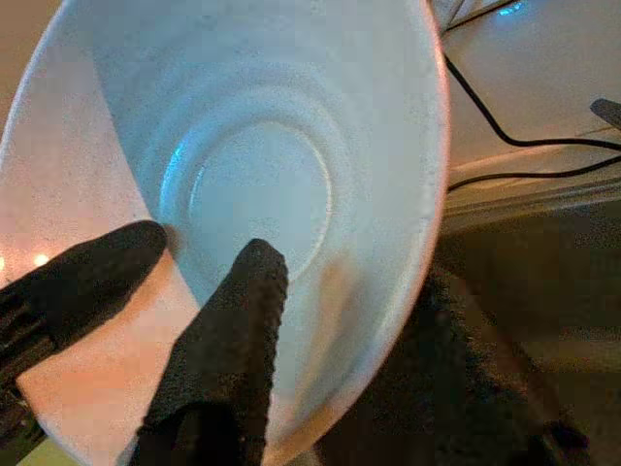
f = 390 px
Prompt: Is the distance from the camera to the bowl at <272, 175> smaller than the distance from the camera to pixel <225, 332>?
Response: no

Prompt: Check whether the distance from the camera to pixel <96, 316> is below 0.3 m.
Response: yes

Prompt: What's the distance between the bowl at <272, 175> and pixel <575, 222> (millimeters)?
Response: I get 352 mm.

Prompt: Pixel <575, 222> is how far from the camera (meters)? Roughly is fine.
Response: 0.38 m.

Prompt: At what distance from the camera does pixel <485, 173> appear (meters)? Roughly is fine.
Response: About 0.48 m.

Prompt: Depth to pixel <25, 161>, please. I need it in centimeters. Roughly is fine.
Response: Roughly 17 cm from the viewpoint.

